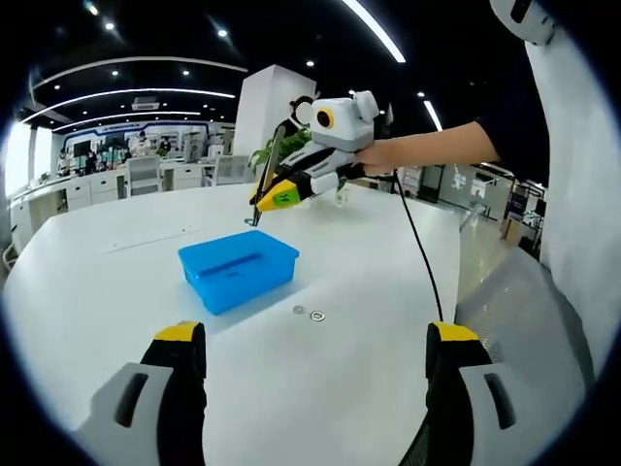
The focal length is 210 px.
Between the surface at 274,207 and the surface at 191,102, which is at greater depth? surface at 191,102
Less than 600 centimeters between the lens and the surface at 247,116? Write 1 for yes and 0 for no. 1
Camera distance of the surface at 309,362, in cm? Round it. Number only. 19
How far is the surface at 309,362 to the surface at 300,366, in cm? Round it. Number only. 1
Which sits further from the lens, the surface at 476,198 or the surface at 321,365? surface at 476,198
Estimate depth: the surface at 300,366. (Unit: cm) Round it. Number only. 18
